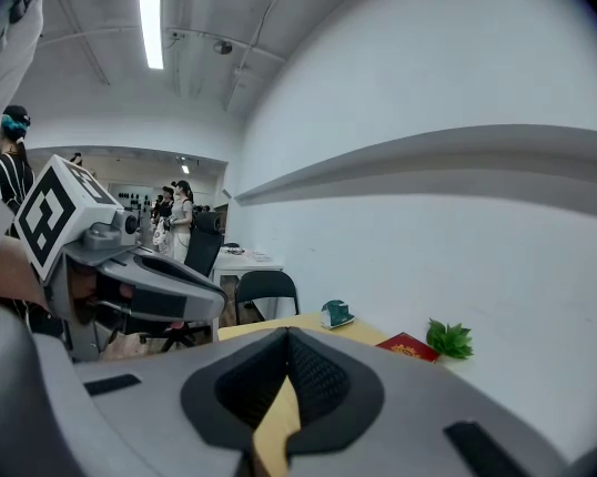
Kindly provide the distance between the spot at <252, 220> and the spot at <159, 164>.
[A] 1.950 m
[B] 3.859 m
B
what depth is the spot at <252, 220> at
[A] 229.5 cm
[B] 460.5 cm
A
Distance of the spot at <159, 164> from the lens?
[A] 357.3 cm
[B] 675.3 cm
A
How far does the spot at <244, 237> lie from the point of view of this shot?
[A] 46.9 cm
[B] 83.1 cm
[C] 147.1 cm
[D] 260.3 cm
D
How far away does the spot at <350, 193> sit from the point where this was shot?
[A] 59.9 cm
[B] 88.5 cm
B
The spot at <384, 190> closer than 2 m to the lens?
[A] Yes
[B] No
A
